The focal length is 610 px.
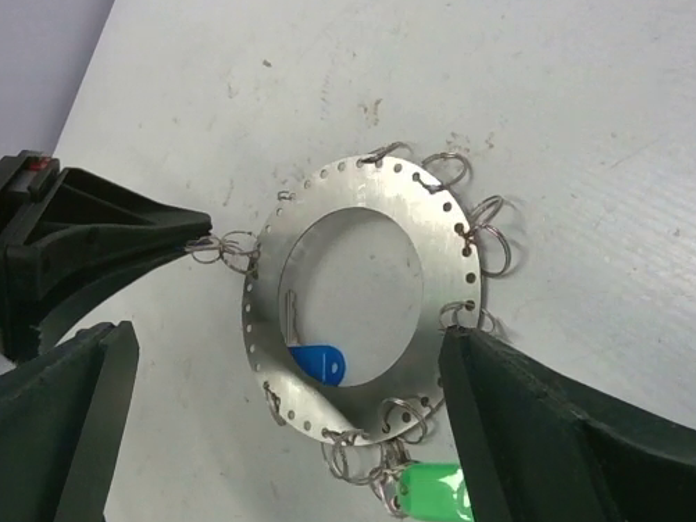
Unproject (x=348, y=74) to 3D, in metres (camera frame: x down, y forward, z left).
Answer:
(-0.108, 0.350, 0.001)

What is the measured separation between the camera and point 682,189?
21.1cm

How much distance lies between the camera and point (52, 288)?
0.248 metres

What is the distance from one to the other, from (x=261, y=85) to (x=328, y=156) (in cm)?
10.5

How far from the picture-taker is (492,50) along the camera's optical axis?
0.921 feet

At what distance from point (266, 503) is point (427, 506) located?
109 mm

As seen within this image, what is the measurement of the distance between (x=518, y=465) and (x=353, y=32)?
1.002 feet

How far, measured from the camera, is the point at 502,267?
0.251 metres

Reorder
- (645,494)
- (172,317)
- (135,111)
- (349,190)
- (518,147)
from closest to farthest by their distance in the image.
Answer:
(645,494), (518,147), (349,190), (172,317), (135,111)

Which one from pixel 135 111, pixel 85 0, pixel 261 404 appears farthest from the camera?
pixel 85 0

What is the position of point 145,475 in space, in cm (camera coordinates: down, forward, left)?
(15.0, 40.9, 14.2)

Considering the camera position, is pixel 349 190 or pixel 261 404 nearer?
pixel 349 190

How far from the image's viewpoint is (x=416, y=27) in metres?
0.320

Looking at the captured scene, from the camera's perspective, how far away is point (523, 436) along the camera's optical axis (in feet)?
0.331

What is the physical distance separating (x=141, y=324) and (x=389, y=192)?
26.5cm

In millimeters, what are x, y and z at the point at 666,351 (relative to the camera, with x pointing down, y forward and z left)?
(29, 203, -102)

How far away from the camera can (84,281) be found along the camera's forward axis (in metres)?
0.263

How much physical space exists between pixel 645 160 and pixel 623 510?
179mm

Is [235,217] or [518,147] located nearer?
[518,147]

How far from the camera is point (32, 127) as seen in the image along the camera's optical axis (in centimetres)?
72.9

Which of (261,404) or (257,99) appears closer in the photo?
(261,404)

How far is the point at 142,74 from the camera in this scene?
0.579m

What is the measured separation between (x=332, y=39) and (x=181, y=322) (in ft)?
0.707
